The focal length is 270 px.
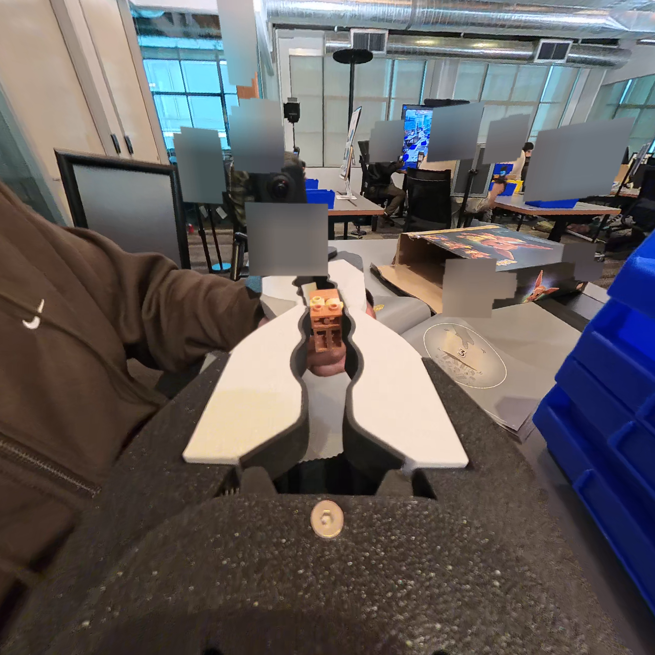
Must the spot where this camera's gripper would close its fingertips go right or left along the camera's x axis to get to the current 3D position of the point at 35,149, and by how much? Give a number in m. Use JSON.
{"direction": "left", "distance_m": 2.018}

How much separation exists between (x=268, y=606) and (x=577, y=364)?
0.261 metres

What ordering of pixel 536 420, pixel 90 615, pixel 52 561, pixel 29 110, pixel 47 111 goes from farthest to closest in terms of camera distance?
pixel 47 111 → pixel 29 110 → pixel 536 420 → pixel 52 561 → pixel 90 615

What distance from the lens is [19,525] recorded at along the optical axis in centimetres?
17.2

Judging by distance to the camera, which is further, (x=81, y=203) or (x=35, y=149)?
(x=35, y=149)

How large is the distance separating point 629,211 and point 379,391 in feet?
14.894

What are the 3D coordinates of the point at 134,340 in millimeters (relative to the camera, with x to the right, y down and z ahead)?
(-258, 18, 366)

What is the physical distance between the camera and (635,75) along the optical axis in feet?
16.095

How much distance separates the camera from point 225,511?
0.050m

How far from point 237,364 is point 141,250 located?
2.797 ft

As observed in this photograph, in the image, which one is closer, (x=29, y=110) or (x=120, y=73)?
(x=29, y=110)

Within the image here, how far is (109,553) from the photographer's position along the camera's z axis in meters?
0.048

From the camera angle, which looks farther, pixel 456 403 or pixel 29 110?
pixel 29 110

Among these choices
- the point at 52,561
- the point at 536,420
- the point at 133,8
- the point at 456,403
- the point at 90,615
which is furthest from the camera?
the point at 133,8

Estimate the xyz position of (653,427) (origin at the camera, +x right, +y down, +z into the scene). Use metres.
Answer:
(0.182, 0.056, 0.153)

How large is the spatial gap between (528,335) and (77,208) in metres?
0.983

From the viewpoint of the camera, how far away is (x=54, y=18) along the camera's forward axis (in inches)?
82.30

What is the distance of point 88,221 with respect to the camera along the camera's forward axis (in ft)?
2.212

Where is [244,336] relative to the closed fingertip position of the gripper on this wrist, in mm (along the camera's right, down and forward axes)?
(-100, 19, 188)

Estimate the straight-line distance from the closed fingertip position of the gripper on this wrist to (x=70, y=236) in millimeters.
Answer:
381

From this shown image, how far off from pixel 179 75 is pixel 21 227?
6.572 meters

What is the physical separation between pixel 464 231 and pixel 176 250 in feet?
2.554

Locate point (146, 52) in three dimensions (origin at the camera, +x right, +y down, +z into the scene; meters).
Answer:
(-2.867, -4.356, 4.345)

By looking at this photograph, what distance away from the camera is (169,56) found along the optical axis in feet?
14.921

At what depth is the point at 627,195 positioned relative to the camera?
10.684ft

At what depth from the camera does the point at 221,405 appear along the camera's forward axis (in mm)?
76

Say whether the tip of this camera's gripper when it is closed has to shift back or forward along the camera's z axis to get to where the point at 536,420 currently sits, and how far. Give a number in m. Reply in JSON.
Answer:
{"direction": "forward", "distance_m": 0.105}
